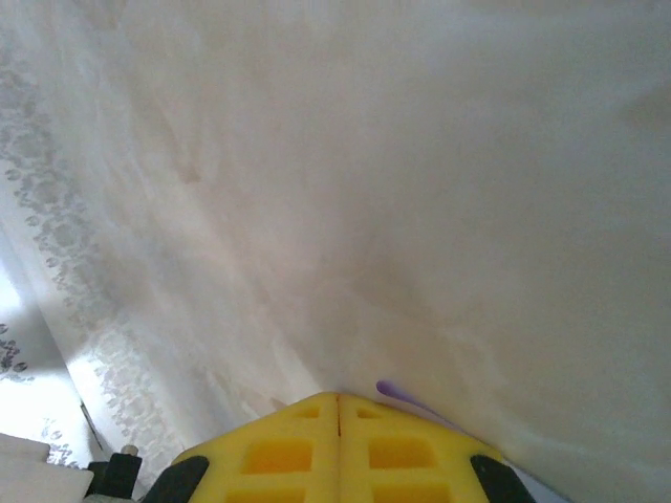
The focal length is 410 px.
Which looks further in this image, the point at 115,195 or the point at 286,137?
the point at 115,195

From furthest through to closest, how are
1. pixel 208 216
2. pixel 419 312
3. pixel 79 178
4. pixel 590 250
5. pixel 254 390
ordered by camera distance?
pixel 79 178 > pixel 254 390 > pixel 208 216 > pixel 419 312 > pixel 590 250

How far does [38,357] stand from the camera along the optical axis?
545 mm

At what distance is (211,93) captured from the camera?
0.08 m

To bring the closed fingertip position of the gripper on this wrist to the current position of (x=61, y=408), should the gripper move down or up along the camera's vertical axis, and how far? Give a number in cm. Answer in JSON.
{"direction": "down", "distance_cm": 17.9}

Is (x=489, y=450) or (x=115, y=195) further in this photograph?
(x=115, y=195)

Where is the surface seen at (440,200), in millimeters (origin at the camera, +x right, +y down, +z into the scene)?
(14, -8, 56)

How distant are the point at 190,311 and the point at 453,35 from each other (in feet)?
0.40

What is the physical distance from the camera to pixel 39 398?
1.819 feet

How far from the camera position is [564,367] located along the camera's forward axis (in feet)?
0.17

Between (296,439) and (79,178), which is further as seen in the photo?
(79,178)

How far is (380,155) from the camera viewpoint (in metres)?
0.06

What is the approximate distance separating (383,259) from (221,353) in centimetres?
8.6

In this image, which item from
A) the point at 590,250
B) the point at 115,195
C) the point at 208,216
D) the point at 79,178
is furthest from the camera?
the point at 79,178

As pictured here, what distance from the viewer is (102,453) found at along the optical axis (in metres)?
0.61

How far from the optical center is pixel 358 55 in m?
0.06

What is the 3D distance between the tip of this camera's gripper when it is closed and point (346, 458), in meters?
0.03

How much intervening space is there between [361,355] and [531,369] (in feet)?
0.11

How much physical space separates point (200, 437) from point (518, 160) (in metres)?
0.20

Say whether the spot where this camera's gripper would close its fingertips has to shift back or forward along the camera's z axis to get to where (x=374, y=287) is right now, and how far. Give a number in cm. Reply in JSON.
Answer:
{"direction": "back", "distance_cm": 2.1}

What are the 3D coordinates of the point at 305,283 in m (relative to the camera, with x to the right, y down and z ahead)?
(-0.006, 0.006, 0.086)

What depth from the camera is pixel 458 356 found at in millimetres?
65

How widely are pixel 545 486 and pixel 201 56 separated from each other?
3.83 inches

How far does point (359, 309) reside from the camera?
0.253 feet

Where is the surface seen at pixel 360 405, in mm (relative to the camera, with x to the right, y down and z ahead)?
(5, 30, 82)

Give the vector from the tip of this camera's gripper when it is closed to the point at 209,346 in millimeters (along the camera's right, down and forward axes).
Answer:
(-44, -5, 46)

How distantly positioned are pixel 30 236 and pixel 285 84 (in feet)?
1.62
